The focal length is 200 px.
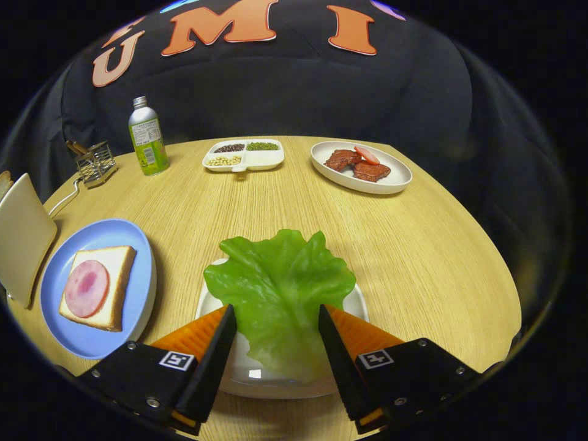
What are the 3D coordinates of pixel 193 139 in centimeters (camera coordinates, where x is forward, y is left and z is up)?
(57.8, 33.9, 32.8)

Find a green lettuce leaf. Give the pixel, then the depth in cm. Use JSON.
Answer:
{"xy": [278, 275], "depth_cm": 16.0}

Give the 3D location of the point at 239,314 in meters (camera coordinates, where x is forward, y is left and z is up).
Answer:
(0.136, 0.041, -0.084)

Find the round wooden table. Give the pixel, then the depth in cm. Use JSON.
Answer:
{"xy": [432, 245], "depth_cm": 23.0}

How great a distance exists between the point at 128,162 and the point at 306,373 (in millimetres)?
668

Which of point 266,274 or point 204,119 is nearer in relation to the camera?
point 266,274

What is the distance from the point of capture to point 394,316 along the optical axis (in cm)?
14.9

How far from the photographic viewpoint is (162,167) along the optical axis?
347mm

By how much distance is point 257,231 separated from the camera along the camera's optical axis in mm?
230

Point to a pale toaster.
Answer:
(20, 236)

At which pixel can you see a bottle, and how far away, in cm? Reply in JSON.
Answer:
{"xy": [147, 138], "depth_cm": 28.0}

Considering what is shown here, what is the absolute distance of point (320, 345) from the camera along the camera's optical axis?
12.0 cm

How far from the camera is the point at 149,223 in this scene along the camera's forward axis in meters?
0.225

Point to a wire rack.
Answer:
[96, 163]

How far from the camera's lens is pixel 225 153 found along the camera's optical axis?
1.254 feet

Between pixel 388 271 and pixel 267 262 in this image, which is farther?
pixel 388 271

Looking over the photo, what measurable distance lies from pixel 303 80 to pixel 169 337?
690 mm

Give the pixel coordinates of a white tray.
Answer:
[255, 384]

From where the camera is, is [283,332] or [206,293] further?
[206,293]

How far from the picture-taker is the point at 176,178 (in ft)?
1.079

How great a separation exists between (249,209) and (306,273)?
0.141m

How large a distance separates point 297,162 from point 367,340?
15.06 inches

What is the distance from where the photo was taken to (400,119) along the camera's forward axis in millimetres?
547
